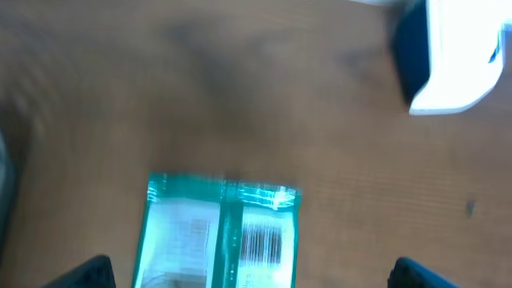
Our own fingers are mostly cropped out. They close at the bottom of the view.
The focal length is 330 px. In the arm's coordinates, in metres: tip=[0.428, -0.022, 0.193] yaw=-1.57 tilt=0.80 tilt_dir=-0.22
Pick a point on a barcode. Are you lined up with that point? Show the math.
Barcode: pixel (263, 244)
Going straight down, the gripper lands at: (201, 269)
Offset right in the picture ≈ 0.052 m
Offset up in the picture ≈ 0.020 m
Picture right, in the arm's axes = (cos(yaw), sin(yaw)) = (cos(-1.57), sin(-1.57)) = (0.001, -1.000)
Picture up, in the arm's axes = (-sin(yaw), cos(yaw)) = (1.000, 0.001)
Move = offset right × picture right + offset up × picture up = 0.052 × (0.001, -1.000) + 0.020 × (1.000, 0.001) = (0.020, -0.052) m
Target = tip + move = (0.428, -0.022) + (0.020, -0.052) = (0.448, -0.074) m
Distance to move = √(0.020² + (-0.052)²) = 0.056 m
Lined up (within 0.02 m)? 0.056 ≥ 0.02, so no
